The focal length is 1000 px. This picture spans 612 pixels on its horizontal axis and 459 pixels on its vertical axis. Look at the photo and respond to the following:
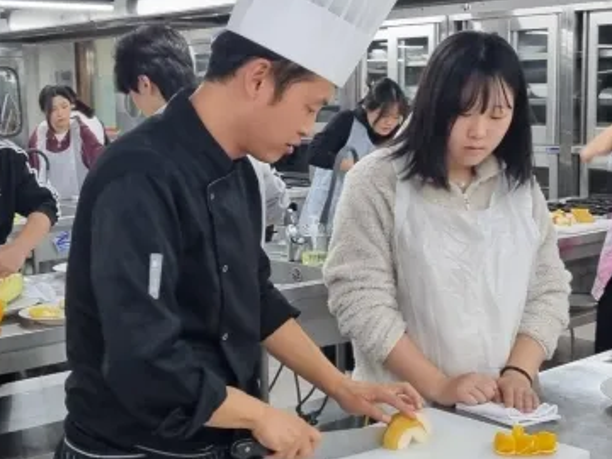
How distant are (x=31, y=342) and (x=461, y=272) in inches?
48.5

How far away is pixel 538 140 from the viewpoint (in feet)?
23.0

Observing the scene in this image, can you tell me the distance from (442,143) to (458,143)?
29 mm

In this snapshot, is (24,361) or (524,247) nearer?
(524,247)

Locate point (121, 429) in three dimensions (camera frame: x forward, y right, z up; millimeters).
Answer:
(1470, -271, -293)

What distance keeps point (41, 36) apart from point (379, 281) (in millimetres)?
9464

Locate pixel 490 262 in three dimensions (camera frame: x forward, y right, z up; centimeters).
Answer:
(193, 35, -6)

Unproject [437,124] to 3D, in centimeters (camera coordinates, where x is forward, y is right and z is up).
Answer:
(188, 25, 20)

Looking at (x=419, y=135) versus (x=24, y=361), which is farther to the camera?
(x=24, y=361)

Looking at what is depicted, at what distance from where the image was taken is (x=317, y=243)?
390 cm

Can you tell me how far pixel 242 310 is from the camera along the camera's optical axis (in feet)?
4.89

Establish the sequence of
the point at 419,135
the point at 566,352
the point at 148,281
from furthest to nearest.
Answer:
the point at 566,352
the point at 419,135
the point at 148,281

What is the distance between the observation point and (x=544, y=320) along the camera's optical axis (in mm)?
2009

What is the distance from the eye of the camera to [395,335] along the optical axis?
1894mm

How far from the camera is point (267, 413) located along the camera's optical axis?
1403 mm

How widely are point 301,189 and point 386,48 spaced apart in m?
1.64

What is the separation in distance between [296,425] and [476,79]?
76 centimetres

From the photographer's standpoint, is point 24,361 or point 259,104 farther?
point 24,361

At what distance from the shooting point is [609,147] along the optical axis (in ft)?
11.9

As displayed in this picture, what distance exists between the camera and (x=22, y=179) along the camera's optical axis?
128 inches

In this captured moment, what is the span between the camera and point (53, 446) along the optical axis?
2.78 metres

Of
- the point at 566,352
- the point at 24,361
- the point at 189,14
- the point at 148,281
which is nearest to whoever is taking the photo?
the point at 148,281

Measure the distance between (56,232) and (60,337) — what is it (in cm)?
271
